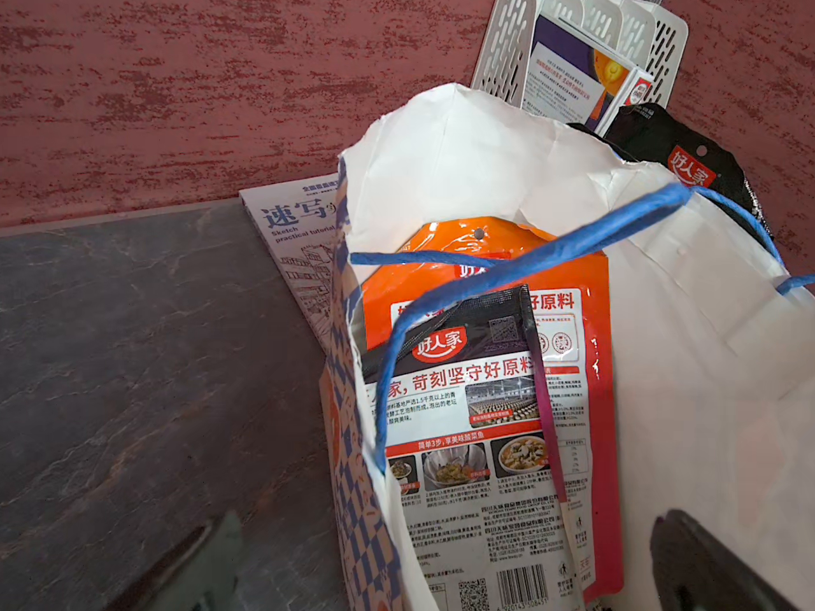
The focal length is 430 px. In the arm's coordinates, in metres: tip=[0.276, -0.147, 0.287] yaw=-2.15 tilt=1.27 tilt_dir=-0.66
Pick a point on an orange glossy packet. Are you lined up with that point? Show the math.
Orange glossy packet: at (571, 300)
Going straight down, the gripper lands at: (407, 586)
Gap right in the image ≈ 0.132 m
Gap up in the image ≈ 0.204 m
Image right, in the arm's axes = (cos(yaw), sin(yaw)) = (cos(-2.15), sin(-2.15)) = (-0.547, -0.837)
Image up, in the arm's axes = (-sin(yaw), cos(yaw)) = (0.837, -0.547)
Move = gap right · image right + gap up · image up = 0.132 · (-0.547, -0.837) + 0.204 · (0.837, -0.547) = (0.099, -0.222) m
Goal = tip + move = (0.276, -0.147) + (0.099, -0.222) = (0.375, -0.369) m
Distance to move = √(0.099² + (-0.222)²) = 0.243 m
Lined up (within 0.02 m)? 0.243 ≥ 0.02, so no
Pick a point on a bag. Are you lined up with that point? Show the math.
Bag: at (762, 352)
Going straight down, the gripper lands at: (407, 586)
Gap right in the image ≈ 0.204 m
Gap up in the image ≈ 0.121 m
Image right, in the arm's axes = (cos(yaw), sin(yaw)) = (cos(-2.15), sin(-2.15)) = (-0.547, -0.837)
Image up, in the arm's axes = (-sin(yaw), cos(yaw)) = (0.837, -0.547)
Move = gap right · image right + gap up · image up = 0.204 · (-0.547, -0.837) + 0.121 · (0.837, -0.547) = (-0.010, -0.237) m
Goal = tip + move = (0.276, -0.147) + (-0.010, -0.237) = (0.266, -0.384) m
Distance to move = √((-0.010)² + (-0.237)²) = 0.237 m
Lined up (within 0.02 m)? 0.237 ≥ 0.02, so no
